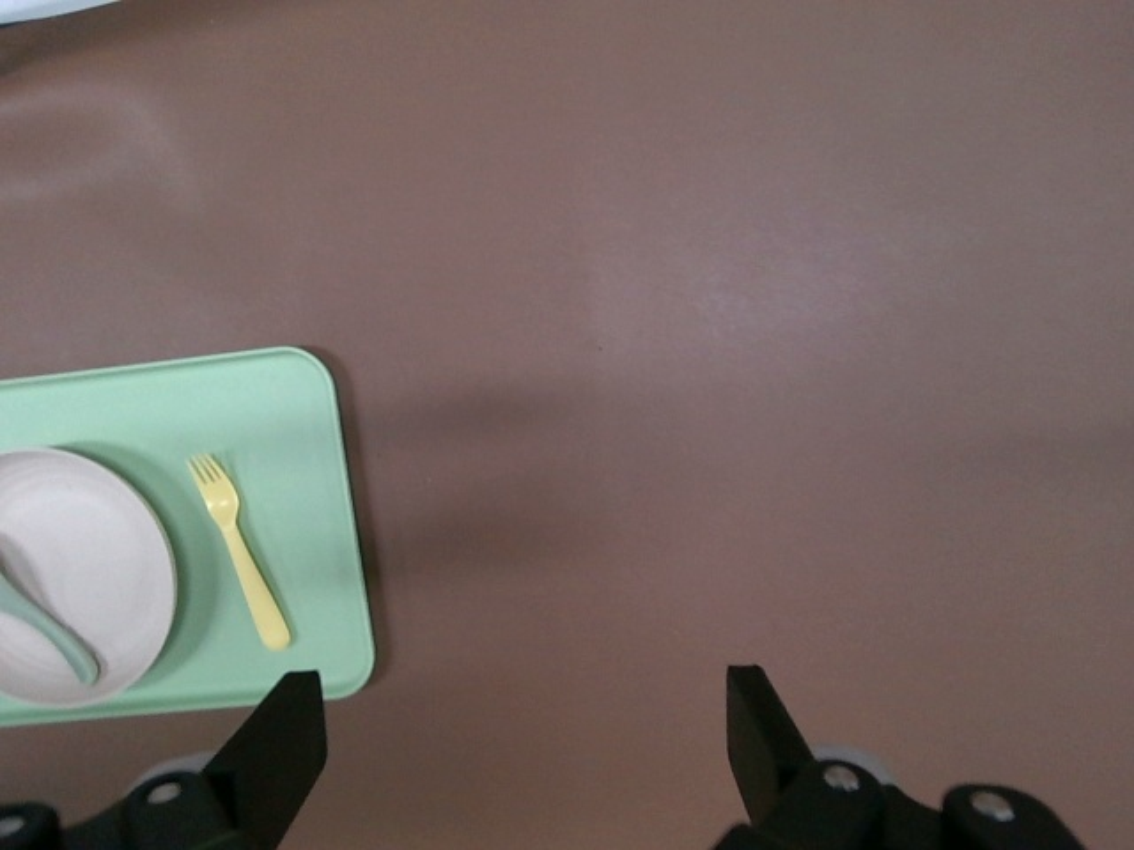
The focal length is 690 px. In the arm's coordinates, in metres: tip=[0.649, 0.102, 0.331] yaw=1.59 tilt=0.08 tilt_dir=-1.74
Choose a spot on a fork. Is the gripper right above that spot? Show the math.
Fork: pixel (241, 548)
Spot straight below the gripper: (590, 464)
Error right in the picture ≈ -0.262 m
Error up in the picture ≈ -0.062 m
Picture right, in the arm's axes = (cos(yaw), sin(yaw)) = (cos(1.59), sin(1.59)) = (-0.019, 1.000)
Picture up, in the arm's axes = (-sin(yaw), cos(yaw)) = (-1.000, -0.019)
Move = error right × picture right + error up × picture up = -0.262 × (-0.019, 1.000) + (-0.062) × (-1.000, -0.019) = (0.067, -0.261) m
New position = tip + move = (0.649, 0.102) + (0.067, -0.261) = (0.716, -0.159) m
Length of the move = √(0.067² + (-0.261)²) = 0.269 m
Lined up (within 0.02 m)? 0.269 ≥ 0.02, so no
